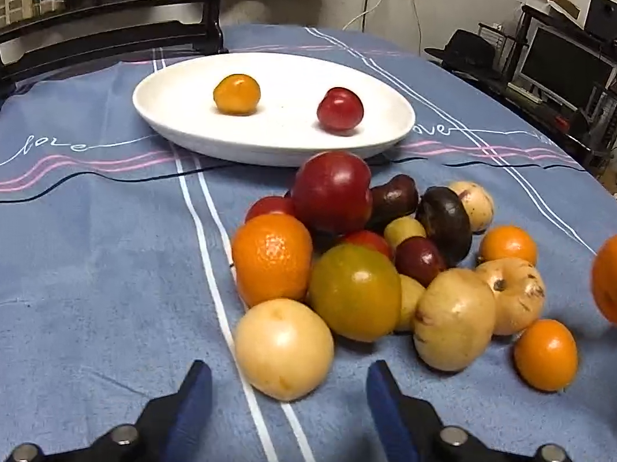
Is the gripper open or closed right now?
The gripper is open, with a gap between its two dark fingers.
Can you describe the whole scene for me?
A pile of round fruits and similar produce in red, orange, green, pale yellow and dark brown sits on a blue cloth with white, pink and black lines. Behind the pile is a white plate holding one orange and one red item, and a dark screen stands in the background on the right. Two dark gripper fingers reach in from the bottom edge.
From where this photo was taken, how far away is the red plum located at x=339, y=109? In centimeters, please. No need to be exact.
Approx. 27cm
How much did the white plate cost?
The photo can't show what the plate cost, so I can't tell.
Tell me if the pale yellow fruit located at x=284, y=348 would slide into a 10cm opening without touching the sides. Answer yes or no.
Yes
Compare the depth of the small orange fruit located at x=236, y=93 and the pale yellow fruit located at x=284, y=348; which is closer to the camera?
The pale yellow fruit
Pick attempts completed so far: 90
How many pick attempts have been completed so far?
90 pick attempts have been completed so far.
